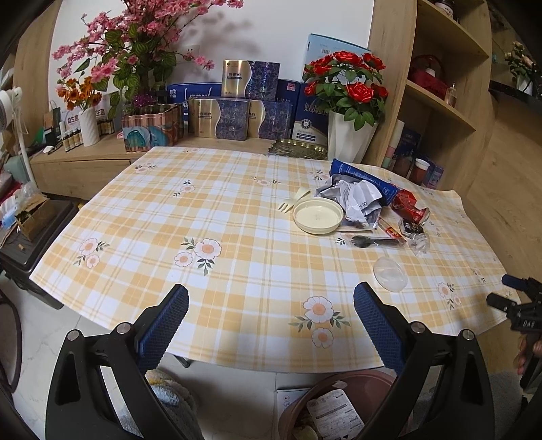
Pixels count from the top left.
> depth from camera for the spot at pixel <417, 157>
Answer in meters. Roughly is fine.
0.80
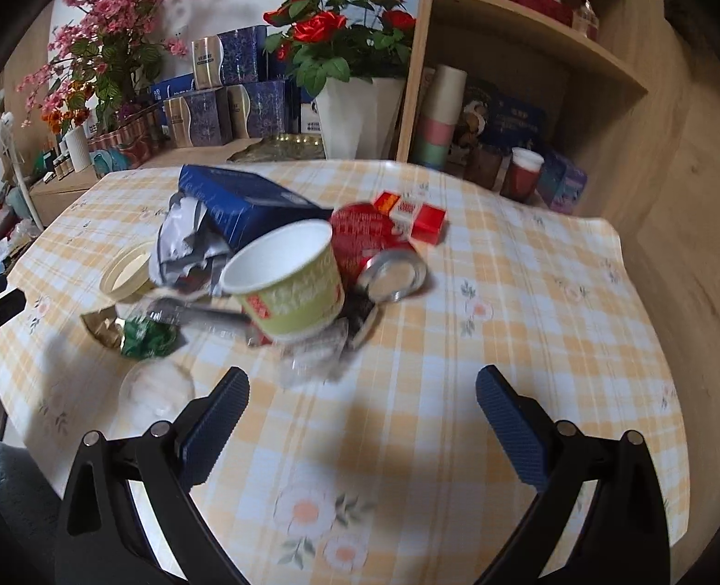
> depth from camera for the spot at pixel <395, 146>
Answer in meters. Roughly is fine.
0.49
